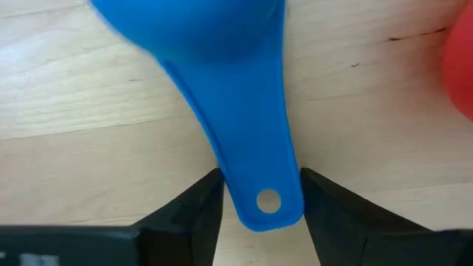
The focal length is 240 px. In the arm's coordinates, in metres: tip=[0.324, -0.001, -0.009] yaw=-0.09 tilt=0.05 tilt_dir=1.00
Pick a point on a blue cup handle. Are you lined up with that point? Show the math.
Blue cup handle: at (255, 148)
Spot straight below the gripper: (260, 177)
Gap right in the image ≈ -0.002 m
Gap up in the image ≈ 0.016 m
Image right, in the arm's axes = (cos(yaw), sin(yaw)) = (cos(-0.09), sin(-0.09)) = (0.996, -0.090)
Image up, in the arm's axes = (-sin(yaw), cos(yaw)) = (0.090, 0.996)
Move = gap right × image right + gap up × image up = -0.002 × (0.996, -0.090) + 0.016 × (0.090, 0.996) = (-0.001, 0.016) m
Target = tip + move = (0.324, -0.001) + (-0.001, 0.016) = (0.323, 0.015) m
Distance to move = √((-0.001)² + 0.016²) = 0.016 m
Lined up (within 0.02 m)? 0.016 < 0.02, so yes
